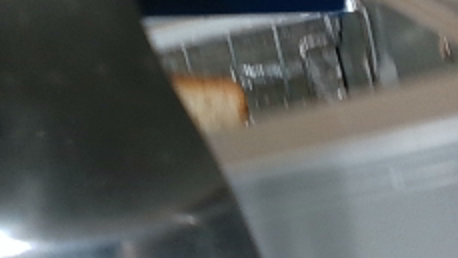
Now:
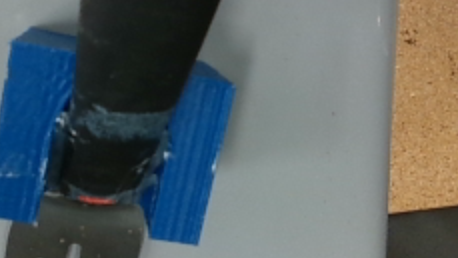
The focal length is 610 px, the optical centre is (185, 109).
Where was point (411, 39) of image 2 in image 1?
out of view
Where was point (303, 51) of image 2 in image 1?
out of view
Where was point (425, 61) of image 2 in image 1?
out of view
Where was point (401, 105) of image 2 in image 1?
out of view
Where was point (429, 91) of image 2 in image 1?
out of view
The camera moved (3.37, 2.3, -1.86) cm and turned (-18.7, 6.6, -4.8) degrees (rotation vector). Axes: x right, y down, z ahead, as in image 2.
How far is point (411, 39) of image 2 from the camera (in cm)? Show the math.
In image 1: out of view, so can't triangulate
Depth ≈ 45.3 cm
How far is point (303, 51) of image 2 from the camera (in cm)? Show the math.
In image 1: out of view, so can't triangulate
Depth ≈ 17.7 cm
